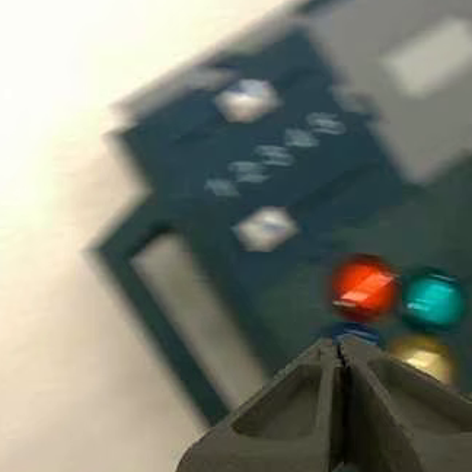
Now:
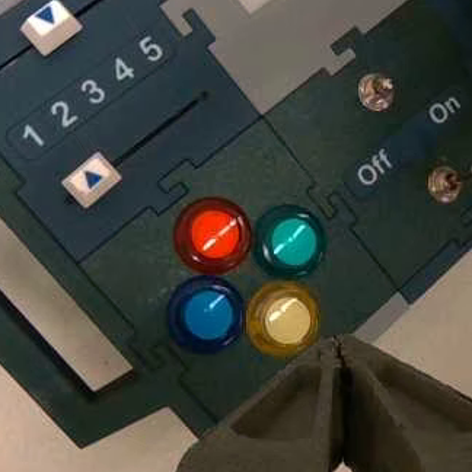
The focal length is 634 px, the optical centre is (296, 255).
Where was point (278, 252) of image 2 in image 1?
[420, 309]
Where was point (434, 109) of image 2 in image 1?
out of view
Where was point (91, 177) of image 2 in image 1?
[262, 226]
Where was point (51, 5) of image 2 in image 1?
[252, 83]
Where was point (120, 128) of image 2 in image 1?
[291, 188]
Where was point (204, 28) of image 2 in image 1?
[375, 108]
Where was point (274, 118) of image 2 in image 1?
[425, 190]
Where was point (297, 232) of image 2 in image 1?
[439, 292]
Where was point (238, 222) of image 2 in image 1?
[386, 278]
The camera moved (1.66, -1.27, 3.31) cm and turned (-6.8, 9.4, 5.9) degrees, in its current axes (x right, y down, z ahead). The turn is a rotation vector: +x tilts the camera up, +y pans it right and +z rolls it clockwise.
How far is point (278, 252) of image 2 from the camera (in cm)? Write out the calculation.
Match in image 1: (420, 309)
Lens distortion: small
Corrected for the turn = (420, 309) rotated by (6.8, -9.4, -5.9) degrees = (315, 226)
Disparity in x = 315 - 278 = 37 px
Pixels from centre = 315 - 296 = 19 px
Depth = (focal length * move right - pixels from centre * move ahead) / disparity = (634 * 1.66 - 19 * 3.31) / 37 = (1052.44 - 62.89) / 37 = 989.55 / 37 = 26.7 cm
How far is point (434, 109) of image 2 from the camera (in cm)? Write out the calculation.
Match in image 1: out of view, so can't triangulate
Depth: about 29.7 cm
